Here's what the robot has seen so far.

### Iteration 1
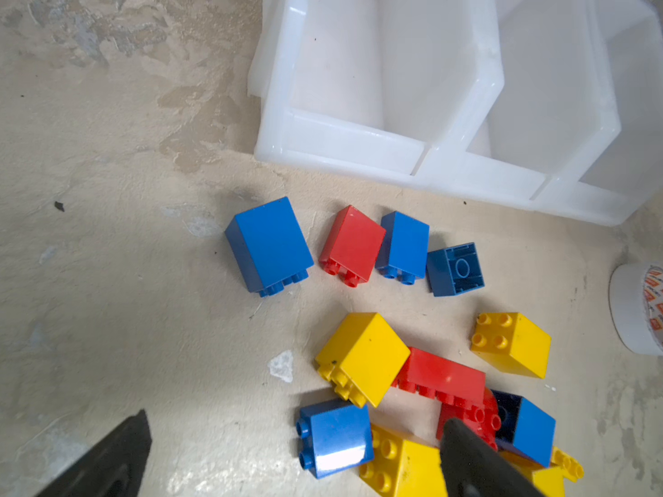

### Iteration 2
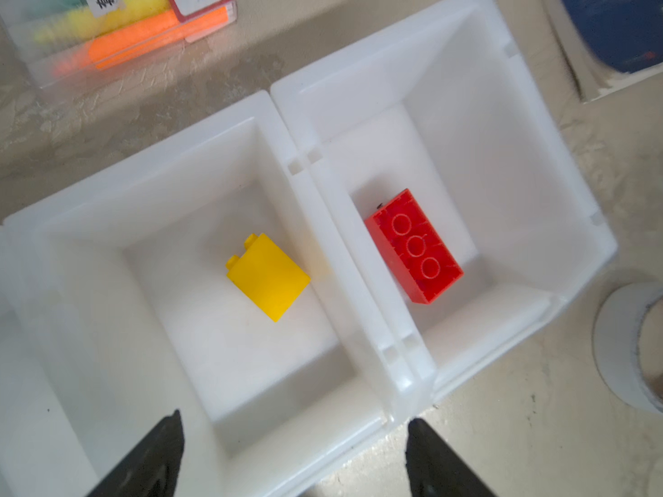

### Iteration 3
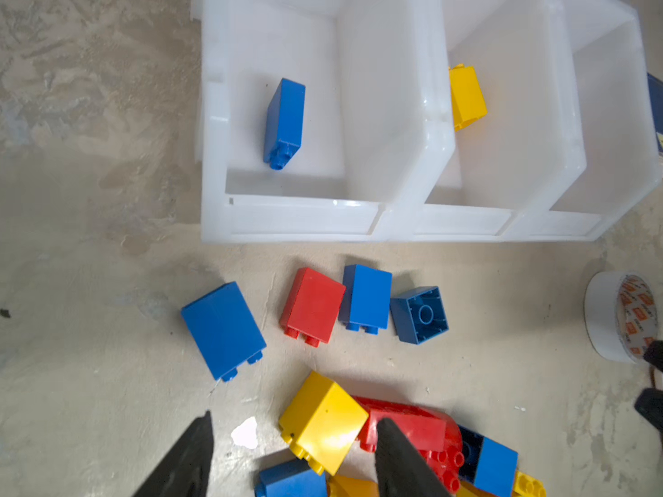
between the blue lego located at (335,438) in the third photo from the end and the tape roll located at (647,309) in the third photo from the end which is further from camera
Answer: The tape roll.
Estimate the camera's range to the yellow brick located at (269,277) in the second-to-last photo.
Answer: 176 mm.
